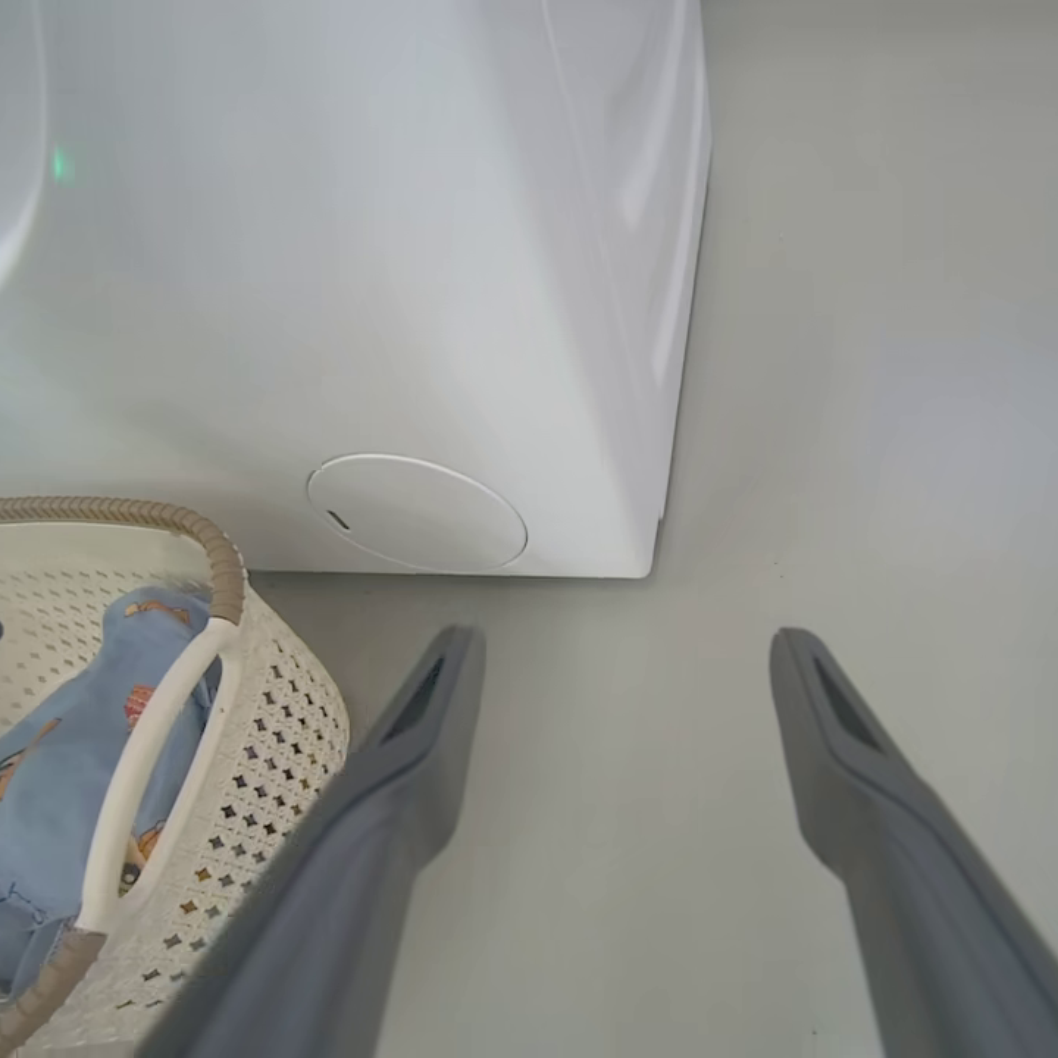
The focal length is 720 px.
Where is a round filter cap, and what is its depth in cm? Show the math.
Position in the image: (416, 512)
Edge pixels: (312, 473), (519, 554)
Apparent size = √((519 - 312)² + (554 - 473)²) = 222 px
Actual size ≈ 10.3 cm
Distance from the camera = focal length · actual size / apparent size = 720 · 10.3 / 222 = 33.4 cm
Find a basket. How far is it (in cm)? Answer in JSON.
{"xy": [281, 691], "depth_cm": 31.6}
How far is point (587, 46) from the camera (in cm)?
23.5
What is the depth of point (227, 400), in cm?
28.4
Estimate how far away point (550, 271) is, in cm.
21.1
